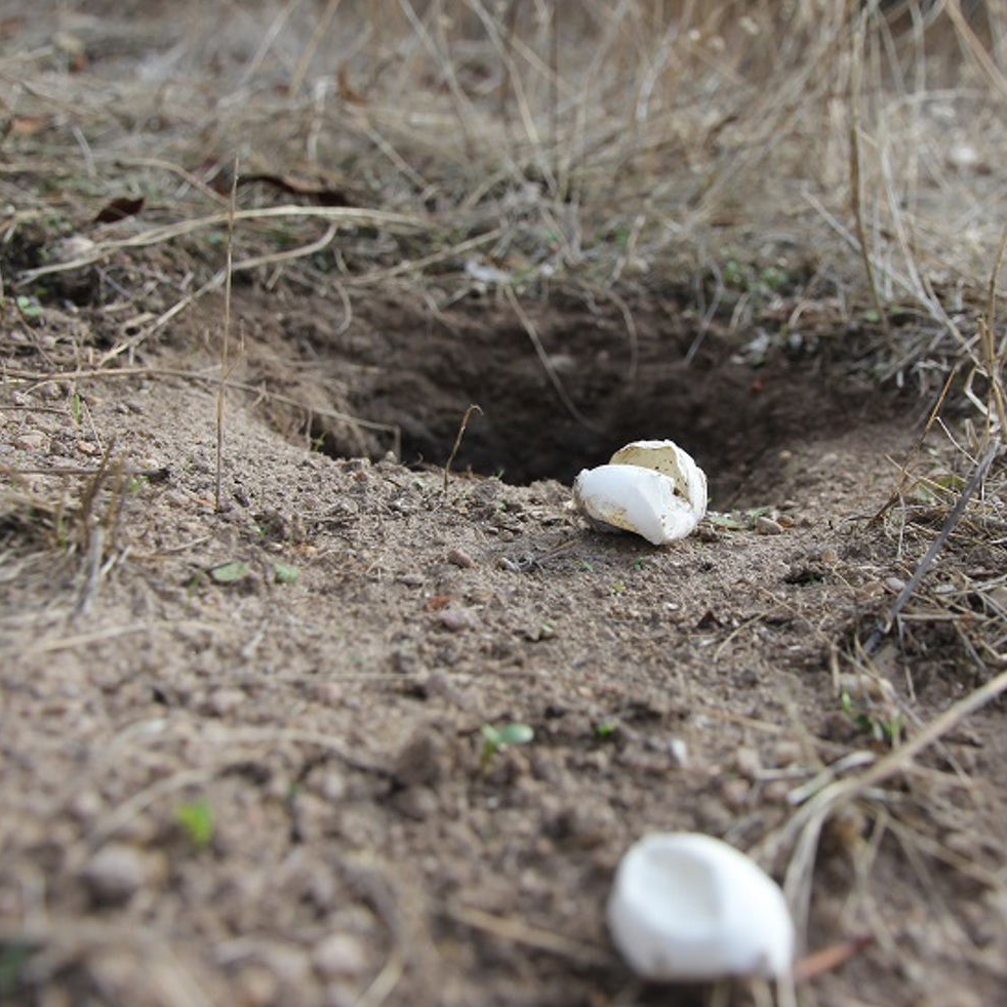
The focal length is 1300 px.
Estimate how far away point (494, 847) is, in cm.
23.3
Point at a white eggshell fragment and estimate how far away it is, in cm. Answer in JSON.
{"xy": [698, 912], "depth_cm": 21.1}
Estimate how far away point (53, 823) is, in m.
0.212
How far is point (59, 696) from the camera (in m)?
0.239
